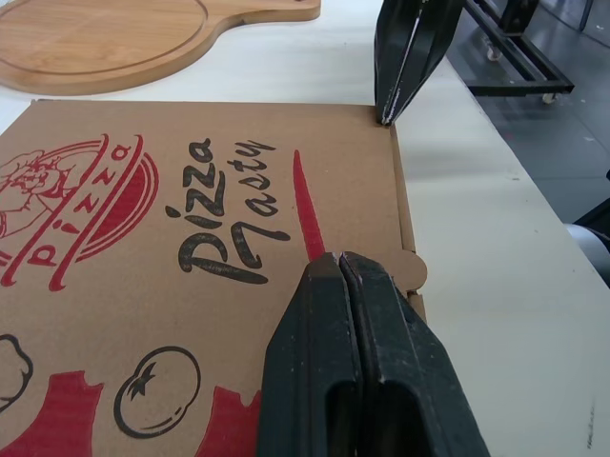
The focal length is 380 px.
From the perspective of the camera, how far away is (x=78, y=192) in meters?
0.141

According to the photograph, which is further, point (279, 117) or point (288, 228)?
point (279, 117)

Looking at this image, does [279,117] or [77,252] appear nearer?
[77,252]

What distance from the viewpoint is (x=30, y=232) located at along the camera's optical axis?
0.128 m

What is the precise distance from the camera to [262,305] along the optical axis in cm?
10.5

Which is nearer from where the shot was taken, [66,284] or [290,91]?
[66,284]

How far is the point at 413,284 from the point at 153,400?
2.76 inches

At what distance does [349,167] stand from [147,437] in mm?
103

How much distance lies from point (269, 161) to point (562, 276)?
0.481 ft

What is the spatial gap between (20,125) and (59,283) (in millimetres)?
105

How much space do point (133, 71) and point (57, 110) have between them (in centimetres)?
11.3

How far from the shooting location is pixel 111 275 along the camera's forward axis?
11.4cm

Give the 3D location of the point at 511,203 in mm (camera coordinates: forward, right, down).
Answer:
(206, 112, -13)

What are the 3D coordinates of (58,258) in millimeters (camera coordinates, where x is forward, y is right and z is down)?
(120, -80, 10)

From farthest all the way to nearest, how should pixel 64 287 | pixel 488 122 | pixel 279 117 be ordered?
pixel 488 122 → pixel 279 117 → pixel 64 287

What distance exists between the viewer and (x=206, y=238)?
12.3 centimetres

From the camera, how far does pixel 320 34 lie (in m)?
0.329

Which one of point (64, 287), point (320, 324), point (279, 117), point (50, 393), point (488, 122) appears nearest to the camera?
point (320, 324)

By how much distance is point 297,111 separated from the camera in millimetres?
164

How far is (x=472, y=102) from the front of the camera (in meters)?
0.268

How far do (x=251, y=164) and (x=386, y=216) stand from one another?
55 mm

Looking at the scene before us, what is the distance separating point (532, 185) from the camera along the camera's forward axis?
0.707ft

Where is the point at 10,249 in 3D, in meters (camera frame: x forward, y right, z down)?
(0.124, -0.099, 0.008)
